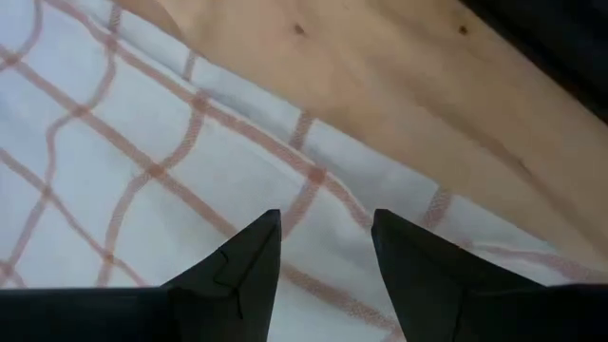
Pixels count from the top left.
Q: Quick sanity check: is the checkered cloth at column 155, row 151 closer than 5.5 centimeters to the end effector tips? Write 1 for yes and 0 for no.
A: 0
